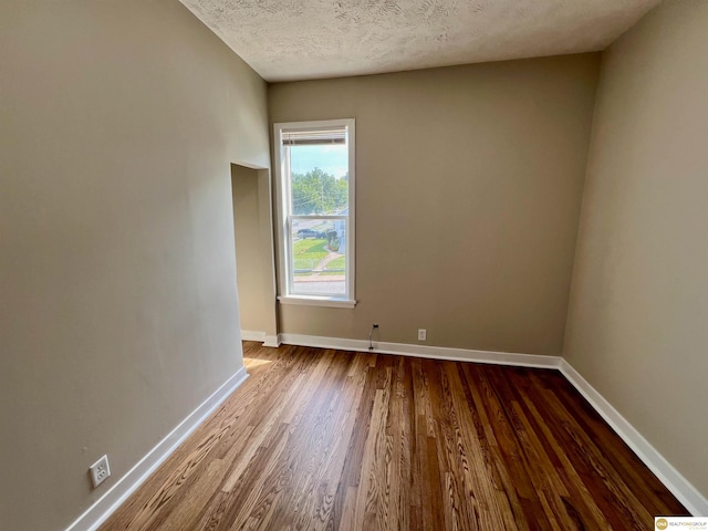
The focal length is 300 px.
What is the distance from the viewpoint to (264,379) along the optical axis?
8.66 feet

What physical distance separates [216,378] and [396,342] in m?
1.70

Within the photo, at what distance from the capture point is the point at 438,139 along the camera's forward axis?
2682 mm

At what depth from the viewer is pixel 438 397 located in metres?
2.38

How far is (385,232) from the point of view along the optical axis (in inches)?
115

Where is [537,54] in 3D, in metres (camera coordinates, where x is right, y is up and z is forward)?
(1.46, 1.68, 2.38)

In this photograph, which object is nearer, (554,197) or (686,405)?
(686,405)

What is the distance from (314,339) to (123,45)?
2.72 m

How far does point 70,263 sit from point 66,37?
92cm

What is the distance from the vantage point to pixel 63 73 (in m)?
1.21

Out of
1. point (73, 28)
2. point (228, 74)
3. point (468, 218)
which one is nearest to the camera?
point (73, 28)

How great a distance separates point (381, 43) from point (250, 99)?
1.19 metres

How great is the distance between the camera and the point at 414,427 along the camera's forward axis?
2055mm

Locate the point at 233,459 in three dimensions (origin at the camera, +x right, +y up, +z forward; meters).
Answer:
(-0.72, -1.16, 1.79)

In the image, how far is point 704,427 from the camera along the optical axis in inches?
56.1

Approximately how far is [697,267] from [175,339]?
2.90 m

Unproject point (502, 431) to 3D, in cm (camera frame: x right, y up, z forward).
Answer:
(100, -112, 201)

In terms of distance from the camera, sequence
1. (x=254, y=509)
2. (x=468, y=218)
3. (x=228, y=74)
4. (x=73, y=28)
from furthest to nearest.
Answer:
(x=468, y=218) → (x=228, y=74) → (x=254, y=509) → (x=73, y=28)

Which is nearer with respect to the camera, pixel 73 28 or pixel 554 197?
pixel 73 28

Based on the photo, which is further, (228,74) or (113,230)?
(228,74)

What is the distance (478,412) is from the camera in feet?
7.26

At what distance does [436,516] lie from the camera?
4.74ft

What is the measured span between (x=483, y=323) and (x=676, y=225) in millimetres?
1554
